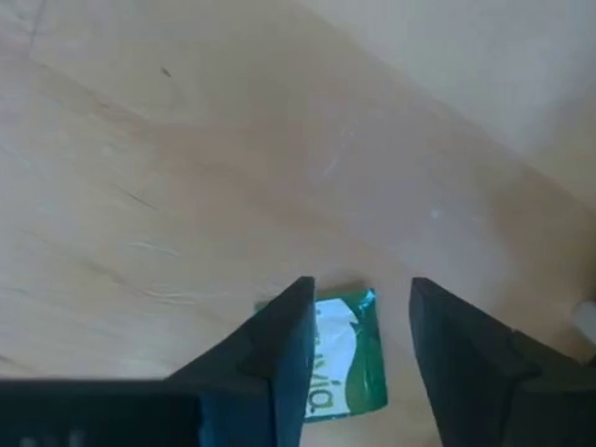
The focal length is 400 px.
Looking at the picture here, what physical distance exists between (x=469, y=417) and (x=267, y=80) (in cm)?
8.8

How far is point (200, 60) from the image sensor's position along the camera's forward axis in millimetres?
102

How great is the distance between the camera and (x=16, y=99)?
0.108 meters

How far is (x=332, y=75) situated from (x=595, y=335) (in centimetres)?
11.8

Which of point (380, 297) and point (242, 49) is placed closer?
point (242, 49)

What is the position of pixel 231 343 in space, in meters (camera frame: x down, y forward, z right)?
(0.019, 0.065, -0.010)

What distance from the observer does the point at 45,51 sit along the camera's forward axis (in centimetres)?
10.3

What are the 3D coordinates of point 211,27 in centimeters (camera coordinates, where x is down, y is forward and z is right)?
(-4.8, 9.9, -2.1)

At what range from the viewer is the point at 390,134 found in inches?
4.19

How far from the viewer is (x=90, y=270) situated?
0.126 metres

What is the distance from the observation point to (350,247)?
0.119m

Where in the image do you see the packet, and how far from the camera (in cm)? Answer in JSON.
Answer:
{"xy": [353, 371], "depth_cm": 13.5}

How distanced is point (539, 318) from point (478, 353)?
3.03 inches

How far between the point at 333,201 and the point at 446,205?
3.3cm

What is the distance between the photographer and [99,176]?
11.5cm

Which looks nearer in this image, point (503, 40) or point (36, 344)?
point (503, 40)

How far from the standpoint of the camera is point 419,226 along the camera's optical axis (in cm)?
11.6

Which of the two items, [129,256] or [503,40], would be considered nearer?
[503,40]
